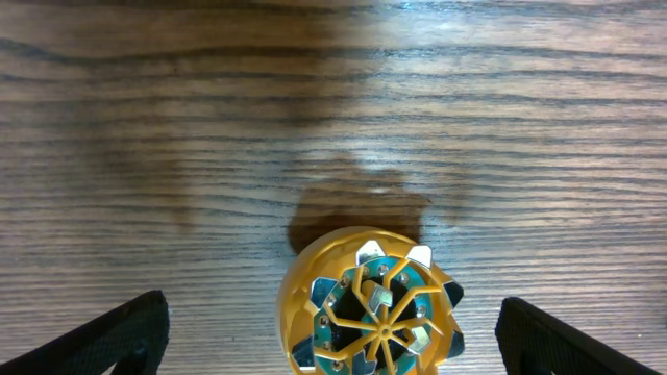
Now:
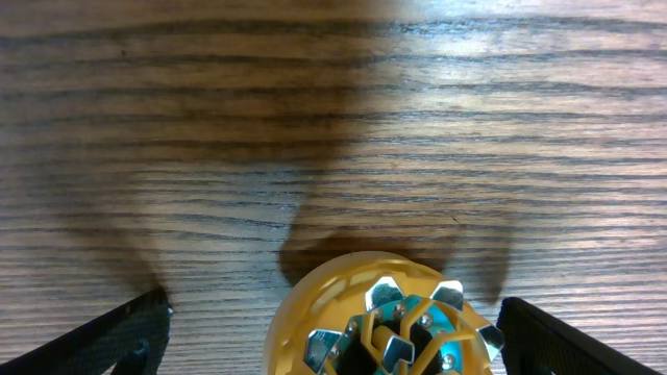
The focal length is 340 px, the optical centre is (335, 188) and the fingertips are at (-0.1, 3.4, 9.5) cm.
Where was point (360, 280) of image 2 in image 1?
[351, 246]
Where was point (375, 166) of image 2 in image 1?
[365, 157]
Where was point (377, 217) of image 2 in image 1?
[367, 198]
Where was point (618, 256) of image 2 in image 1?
[563, 233]
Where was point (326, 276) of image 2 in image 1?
[324, 245]
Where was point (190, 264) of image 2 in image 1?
[215, 236]
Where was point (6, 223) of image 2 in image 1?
[74, 201]
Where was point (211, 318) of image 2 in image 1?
[230, 282]
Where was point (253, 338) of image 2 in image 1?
[264, 300]
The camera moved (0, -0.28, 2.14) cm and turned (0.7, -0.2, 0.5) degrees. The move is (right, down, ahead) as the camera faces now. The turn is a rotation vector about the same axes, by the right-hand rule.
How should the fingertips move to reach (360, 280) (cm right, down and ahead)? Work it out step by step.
In image 1: (351, 246)
Lens distortion: small
Corrected for the turn = (351, 246) rotated by (-0.7, 0.2, -0.5) degrees = (353, 250)
Disparity in y = 250 - 280 = -30 px
Pixels from centre = 250 - 188 = 62 px
Depth = (focal length * move down - pixels from centre * move ahead) / disparity = (340 * (-0.28) - 62 * 2.14) / (-30) = (-95.2 - 132.68) / (-30) = -227.88 / (-30) = 7.6 cm
Right of the camera = (x - centre x) * depth / focal length = (360 - 335) * 7.6 / 340 = 0.6 cm
Down from the camera = (y - centre y) * depth / focal length = (280 - 188) * 7.6 / 340 = 2.1 cm
From the fingertips = (right, down, depth) - fingertips = (0.6, 2.1, 7.6) - (-0.1, 3.4, 9.5) = (0.7, -1.3, -1.9) cm
Between the fingers? no
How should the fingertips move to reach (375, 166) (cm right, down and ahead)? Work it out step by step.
In image 1: (365, 157)
Lens distortion: small
Corrected for the turn = (365, 157) rotated by (-0.7, 0.2, -0.5) degrees = (366, 161)
Disparity in x = 366 - 375 = -9 px, too small to triangulate
Estimated depth ≈ 7.7 cm
Right of the camera = (x - centre x) * depth / focal length = (375 - 335) * 7.7 / 340 = 0.9 cm
Down from the camera = (y - centre y) * depth / focal length = (166 - 188) * 7.7 / 340 = -0.5 cm
From the fingertips = (right, down, depth) - fingertips = (0.9, -0.5, 7.7) - (-0.1, 3.4, 9.5) = (1.0, -3.9, -1.8) cm
Between the fingers? no
